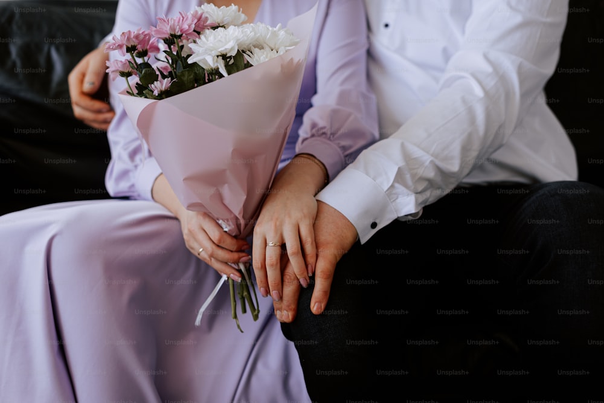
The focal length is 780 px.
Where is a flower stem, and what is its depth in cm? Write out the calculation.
Pixel: (234, 303)
Opposite edges: (229, 278), (240, 331)
Span in the image = √((240 - 229)² + (331 - 278)²) = 54 px
Physical span ≈ 7.8 cm
Distance from the camera = focal length × physical span / span in the image = 780 × 7.8 / 54 = 112.7 cm
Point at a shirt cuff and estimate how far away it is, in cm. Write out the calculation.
Pixel: (359, 202)
Opposite edges: (333, 180), (386, 225)
Span in the image = √((386 - 333)² + (225 - 180)²) = 70 px
Physical span ≈ 9.7 cm
Distance from the camera = focal length × physical span / span in the image = 780 × 9.7 / 70 = 108.1 cm
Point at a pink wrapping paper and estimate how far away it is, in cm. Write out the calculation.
Pixel: (226, 133)
Opposite edges: (177, 195), (314, 6)
Span in the image = √((314 - 177)² + (195 - 6)²) = 233 px
Physical span ≈ 29.0 cm
Distance from the camera = focal length × physical span / span in the image = 780 × 29.0 / 233 = 97.1 cm
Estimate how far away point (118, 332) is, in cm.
106.5
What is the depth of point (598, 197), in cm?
110.8
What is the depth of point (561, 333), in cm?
111.6
